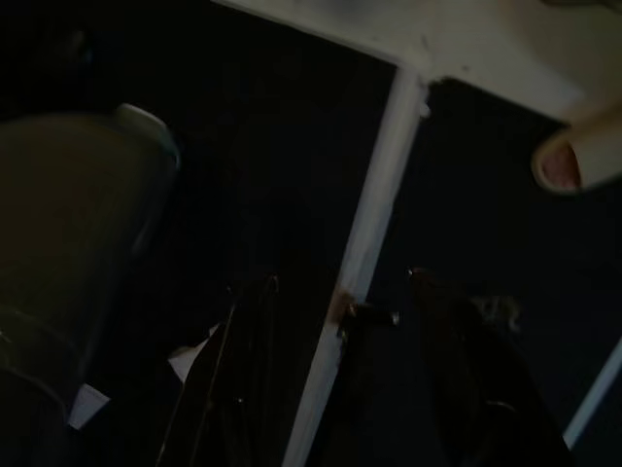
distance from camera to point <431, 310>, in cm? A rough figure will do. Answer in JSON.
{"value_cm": 9}
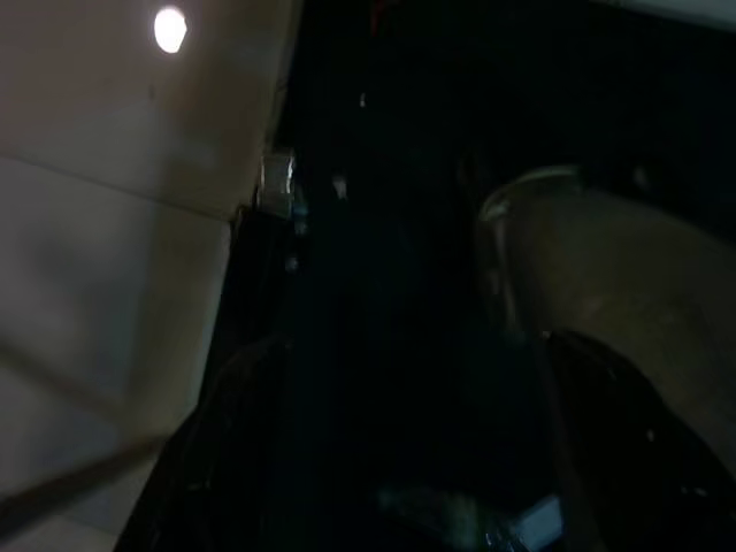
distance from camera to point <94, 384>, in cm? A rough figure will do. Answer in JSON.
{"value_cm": 86}
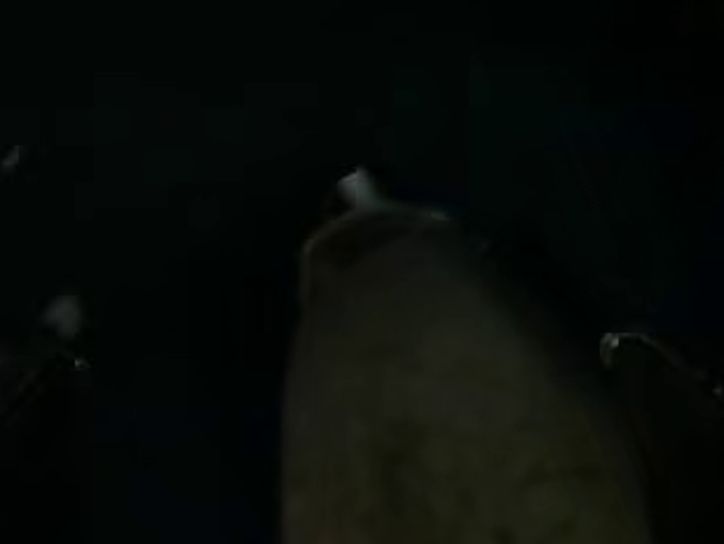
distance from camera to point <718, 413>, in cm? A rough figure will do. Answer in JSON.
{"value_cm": 9}
